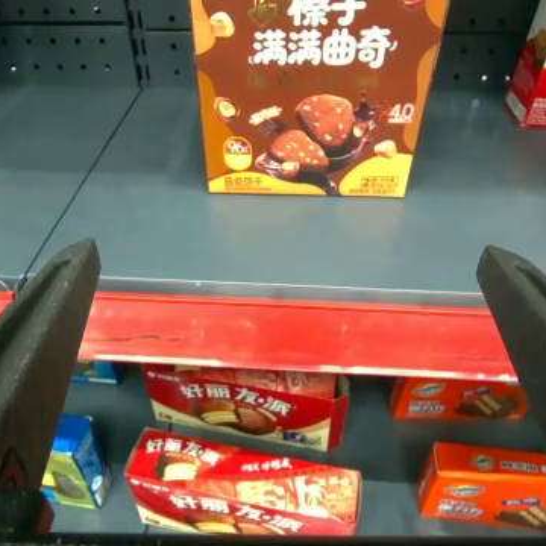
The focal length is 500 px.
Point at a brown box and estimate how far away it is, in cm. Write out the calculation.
Position in the image: (305, 91)
Endpoints: (199, 99), (426, 99)
Apparent span = 426 - 199 = 227 px
Real span ≈ 13.6 cm
Depth = focal length × real span / apparent span = 500 × 13.6 / 227 = 30.0 cm
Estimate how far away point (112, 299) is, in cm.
28.0
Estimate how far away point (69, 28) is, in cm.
49.8
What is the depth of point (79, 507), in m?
0.610
